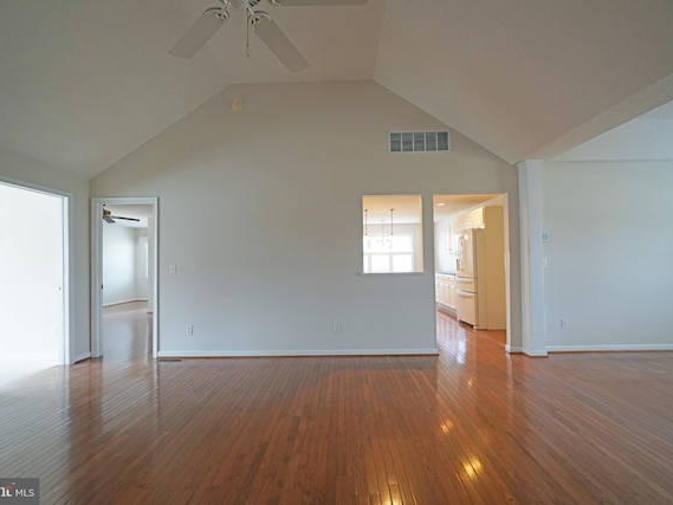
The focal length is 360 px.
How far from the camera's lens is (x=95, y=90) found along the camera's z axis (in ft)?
11.9

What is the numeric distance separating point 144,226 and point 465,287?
1073 cm

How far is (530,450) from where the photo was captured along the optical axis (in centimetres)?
237

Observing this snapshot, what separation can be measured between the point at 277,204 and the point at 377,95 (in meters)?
1.99

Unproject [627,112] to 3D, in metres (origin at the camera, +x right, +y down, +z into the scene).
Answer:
(2.35, -1.13, 2.92)

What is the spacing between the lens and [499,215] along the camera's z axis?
21.2ft

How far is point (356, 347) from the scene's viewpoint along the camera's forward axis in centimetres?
477

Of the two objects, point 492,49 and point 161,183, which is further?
point 161,183

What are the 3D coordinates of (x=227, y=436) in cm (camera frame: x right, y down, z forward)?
(-78, 133, 259)

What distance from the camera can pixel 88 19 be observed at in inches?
117

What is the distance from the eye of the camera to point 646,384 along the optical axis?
3575 millimetres

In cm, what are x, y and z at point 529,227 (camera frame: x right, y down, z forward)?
(249, -32, 466)

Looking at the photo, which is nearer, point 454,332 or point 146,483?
point 146,483

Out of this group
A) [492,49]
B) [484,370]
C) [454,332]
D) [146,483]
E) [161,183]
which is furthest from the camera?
[454,332]

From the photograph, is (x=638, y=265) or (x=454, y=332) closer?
(x=638, y=265)

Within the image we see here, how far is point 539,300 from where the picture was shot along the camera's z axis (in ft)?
15.3

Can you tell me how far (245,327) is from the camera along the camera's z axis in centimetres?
481

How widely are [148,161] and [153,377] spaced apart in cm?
280

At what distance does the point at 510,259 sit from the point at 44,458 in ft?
16.6

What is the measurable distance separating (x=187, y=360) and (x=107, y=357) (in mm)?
1172

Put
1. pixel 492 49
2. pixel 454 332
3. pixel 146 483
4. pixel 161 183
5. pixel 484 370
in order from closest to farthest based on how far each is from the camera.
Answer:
1. pixel 146 483
2. pixel 492 49
3. pixel 484 370
4. pixel 161 183
5. pixel 454 332

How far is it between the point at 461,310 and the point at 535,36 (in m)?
5.23

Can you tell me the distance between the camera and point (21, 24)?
8.81ft
